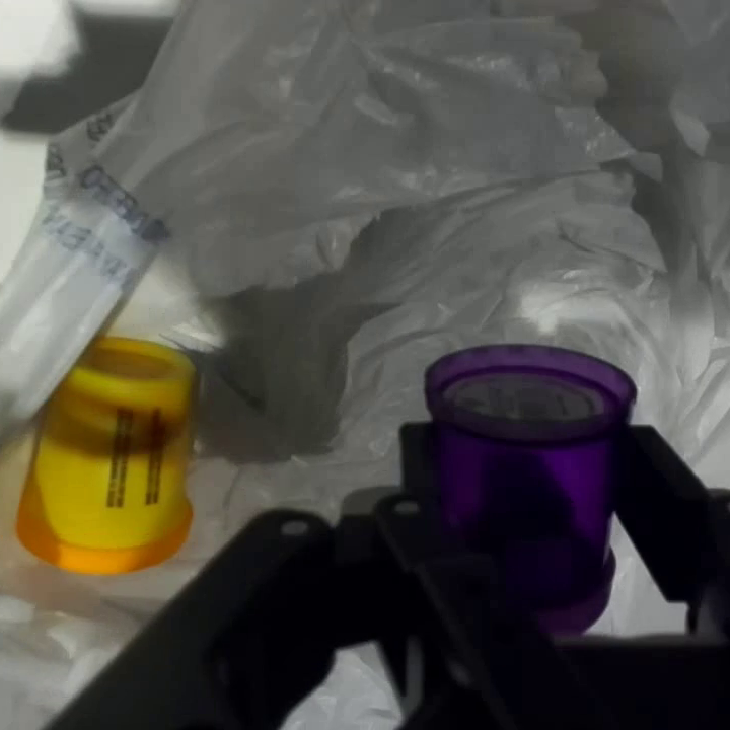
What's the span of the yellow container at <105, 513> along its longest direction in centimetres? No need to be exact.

7

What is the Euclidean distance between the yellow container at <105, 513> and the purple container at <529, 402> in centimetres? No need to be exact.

12

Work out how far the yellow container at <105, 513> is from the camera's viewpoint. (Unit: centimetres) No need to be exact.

21

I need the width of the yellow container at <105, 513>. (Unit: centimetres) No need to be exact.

4

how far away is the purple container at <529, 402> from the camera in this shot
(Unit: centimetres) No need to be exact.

17

